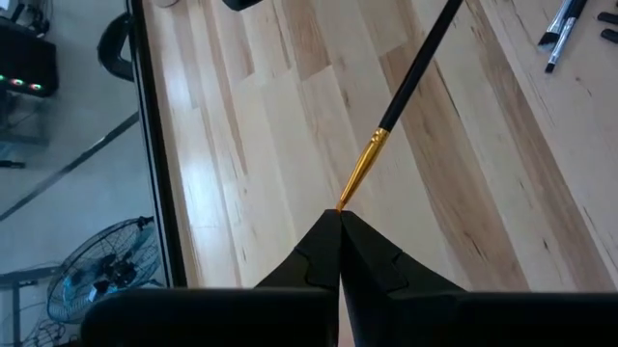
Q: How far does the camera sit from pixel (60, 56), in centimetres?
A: 286.4 cm.
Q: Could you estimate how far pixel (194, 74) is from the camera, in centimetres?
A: 42.2 cm.
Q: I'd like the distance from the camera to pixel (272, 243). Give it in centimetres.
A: 33.1 cm.
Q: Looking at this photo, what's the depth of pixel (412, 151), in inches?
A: 10.3 in.
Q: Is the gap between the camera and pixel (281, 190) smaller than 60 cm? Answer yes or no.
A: Yes.
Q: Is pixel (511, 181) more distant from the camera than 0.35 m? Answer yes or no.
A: No.
